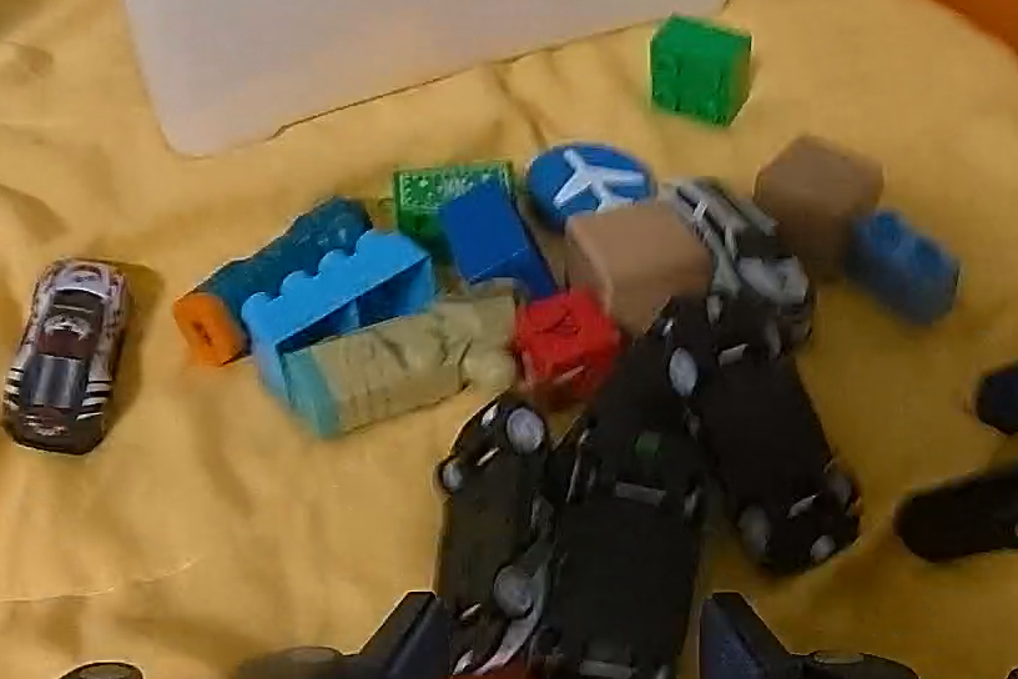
Suppose the robot wants the green cube at <701, 70> dead centre in its view. Should it rotate the camera left or right?
=> right
A scan reads the image's pixels row by row starting from the top. Which does it reach first, the black car at <624, 579> or the green cube at <701, 70>?
=> the green cube
Taking image rows numbered from the bottom, is the row of the black car at <624, 579> minus the row of the green cube at <701, 70> positive or negative?
=> negative
